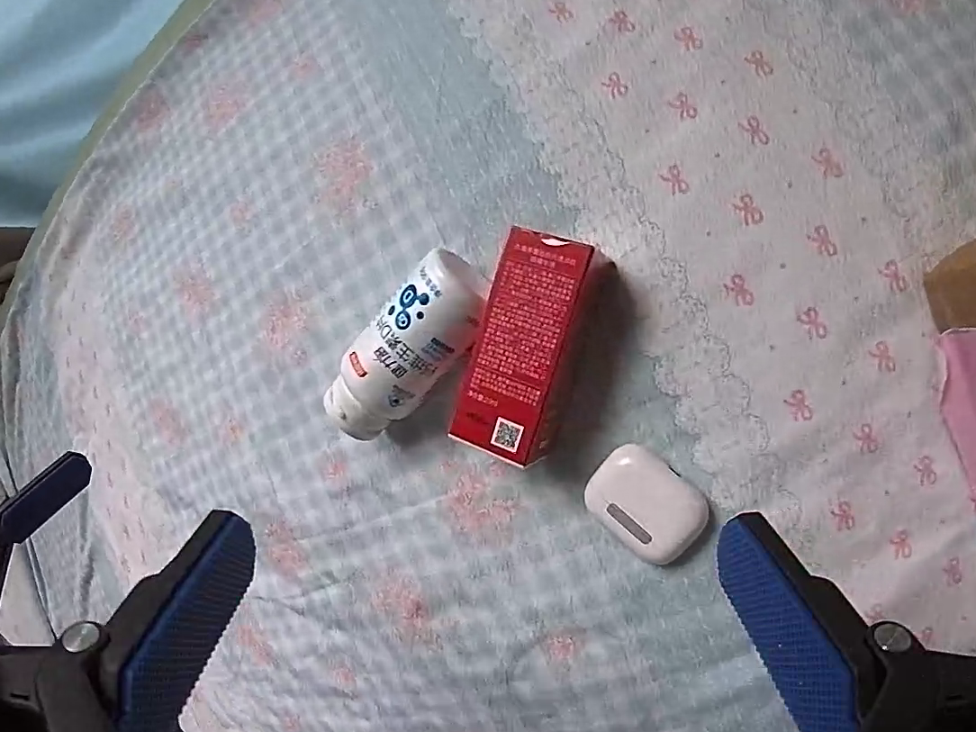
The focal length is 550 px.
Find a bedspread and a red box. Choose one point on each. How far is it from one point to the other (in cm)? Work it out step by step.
Bedspread: at (763, 24), depth ≈ 22.0 cm
Red box: at (513, 390), depth ≈ 24.9 cm
Offset in the image plane ≈ 22.9 cm
Depth offset = 24.9 - 22.0 = 2.9 cm
Total distance = √(offset in the image plane² + depth offset²) = √(22.9² + 2.9²) = 23.1 cm
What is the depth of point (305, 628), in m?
0.362
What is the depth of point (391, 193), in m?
0.318
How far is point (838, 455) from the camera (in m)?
0.220
